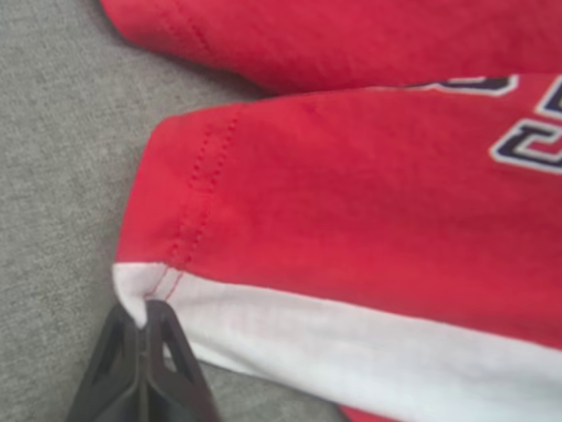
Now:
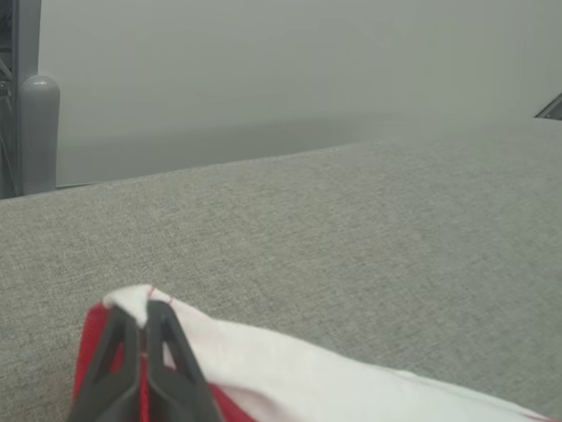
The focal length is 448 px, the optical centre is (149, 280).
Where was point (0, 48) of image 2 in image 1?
out of view
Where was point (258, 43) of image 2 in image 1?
out of view
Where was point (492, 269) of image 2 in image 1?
out of view
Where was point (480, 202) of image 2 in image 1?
out of view
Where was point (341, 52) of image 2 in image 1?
out of view
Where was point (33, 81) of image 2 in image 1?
out of view
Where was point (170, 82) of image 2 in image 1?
out of view
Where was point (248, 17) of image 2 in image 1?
out of view
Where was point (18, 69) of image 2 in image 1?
out of view
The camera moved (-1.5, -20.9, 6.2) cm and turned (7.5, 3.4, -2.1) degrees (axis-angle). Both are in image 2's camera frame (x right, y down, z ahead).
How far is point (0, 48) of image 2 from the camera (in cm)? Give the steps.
Match in image 1: out of view, so can't triangulate
Depth by eye ≈ 40.4 cm
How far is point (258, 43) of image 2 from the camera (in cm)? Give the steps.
Match in image 1: out of view, so can't triangulate
Depth by eye ≈ 49.0 cm
